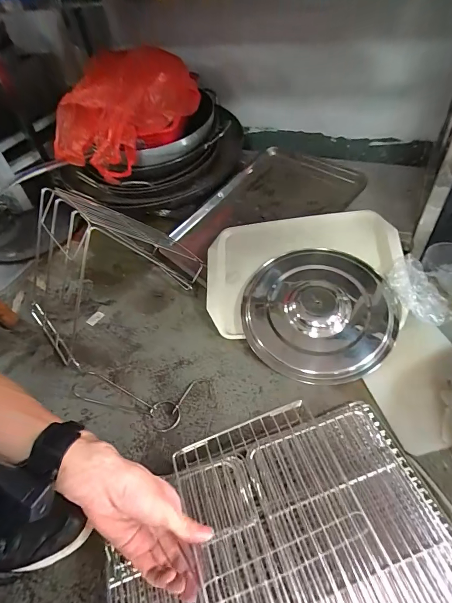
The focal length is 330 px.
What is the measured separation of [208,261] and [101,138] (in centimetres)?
38.8

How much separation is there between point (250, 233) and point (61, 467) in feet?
1.986

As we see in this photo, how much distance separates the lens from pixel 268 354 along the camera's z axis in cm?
65.8

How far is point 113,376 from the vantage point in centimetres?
66.2

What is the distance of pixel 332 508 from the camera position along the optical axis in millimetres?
410

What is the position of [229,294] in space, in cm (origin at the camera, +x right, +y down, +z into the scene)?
(0.7, -1.6, 75.0)

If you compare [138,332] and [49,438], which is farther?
[138,332]

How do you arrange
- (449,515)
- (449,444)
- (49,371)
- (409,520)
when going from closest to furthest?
1. (409,520)
2. (449,515)
3. (449,444)
4. (49,371)

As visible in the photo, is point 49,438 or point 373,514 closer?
point 49,438

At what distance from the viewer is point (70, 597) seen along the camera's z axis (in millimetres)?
435

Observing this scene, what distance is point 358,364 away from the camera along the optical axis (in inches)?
24.14

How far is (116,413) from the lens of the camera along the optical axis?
1.997 ft

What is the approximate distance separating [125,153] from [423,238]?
736mm

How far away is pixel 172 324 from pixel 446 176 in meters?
0.644

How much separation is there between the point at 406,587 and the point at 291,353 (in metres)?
0.365

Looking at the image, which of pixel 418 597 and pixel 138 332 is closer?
pixel 418 597

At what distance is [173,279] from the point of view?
84.1 cm

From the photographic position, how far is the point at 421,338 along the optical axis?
653mm

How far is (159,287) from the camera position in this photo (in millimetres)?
818

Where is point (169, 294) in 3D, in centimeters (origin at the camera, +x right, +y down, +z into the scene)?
(-13.8, -1.8, 80.3)

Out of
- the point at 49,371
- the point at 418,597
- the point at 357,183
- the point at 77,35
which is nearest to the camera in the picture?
the point at 418,597

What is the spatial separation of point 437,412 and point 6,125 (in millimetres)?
1382

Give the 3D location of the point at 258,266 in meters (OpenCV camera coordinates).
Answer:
(0.075, -0.081, 0.760)
